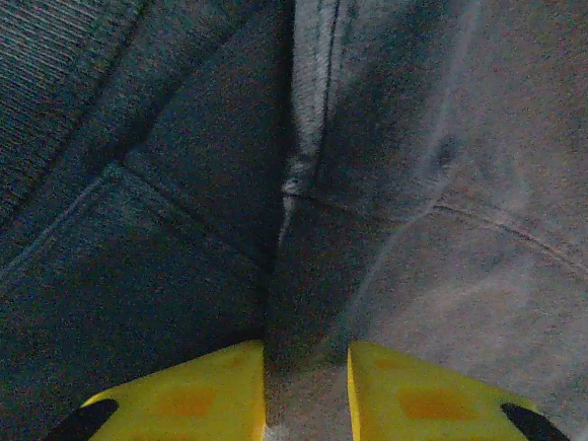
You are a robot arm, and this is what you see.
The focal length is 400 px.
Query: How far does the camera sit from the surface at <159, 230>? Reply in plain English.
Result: The depth of the surface at <159, 230> is 8.2 centimetres.
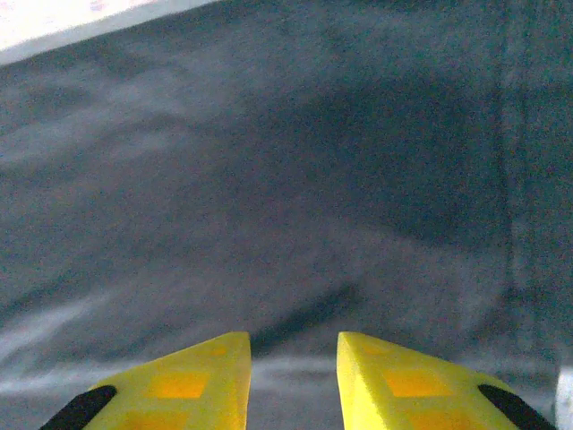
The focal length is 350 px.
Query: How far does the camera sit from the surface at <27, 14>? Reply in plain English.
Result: The depth of the surface at <27, 14> is 11.6 centimetres.
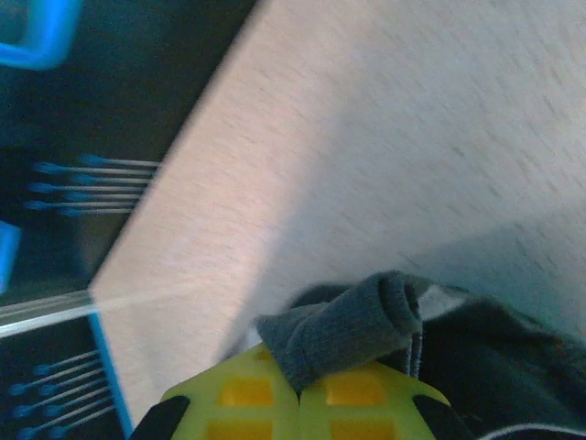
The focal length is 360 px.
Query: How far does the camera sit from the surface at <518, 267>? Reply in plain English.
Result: The depth of the surface at <518, 267> is 20.7 centimetres.
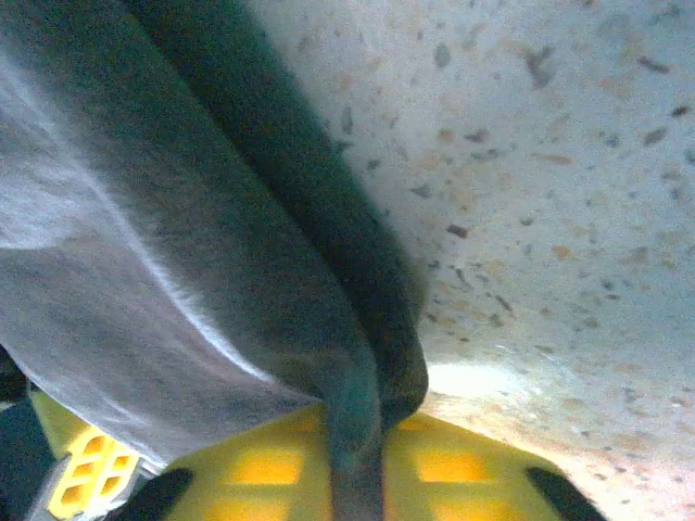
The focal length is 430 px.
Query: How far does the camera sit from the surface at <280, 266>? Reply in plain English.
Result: The depth of the surface at <280, 266> is 6.9 centimetres.
